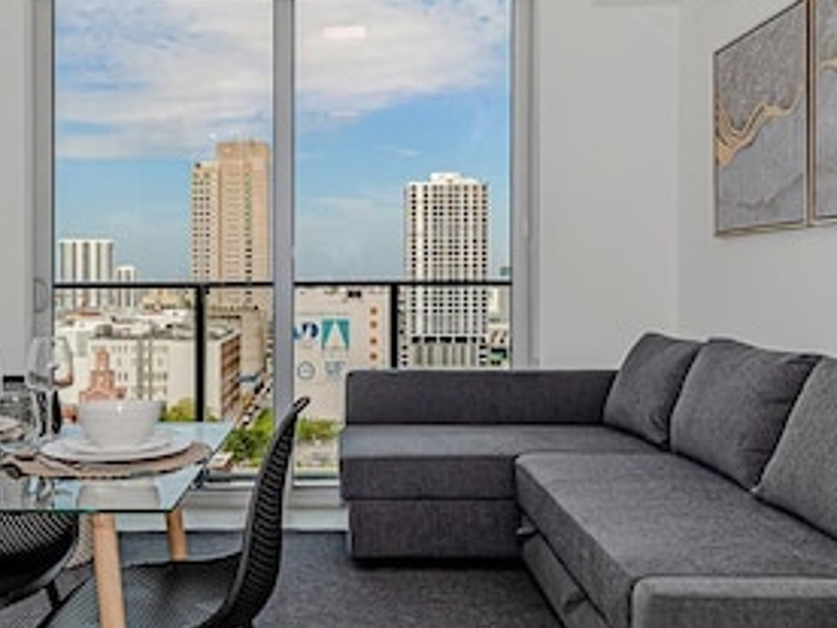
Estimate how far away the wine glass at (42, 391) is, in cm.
246.5
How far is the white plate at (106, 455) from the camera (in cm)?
217.0
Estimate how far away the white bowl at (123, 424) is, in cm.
218.8
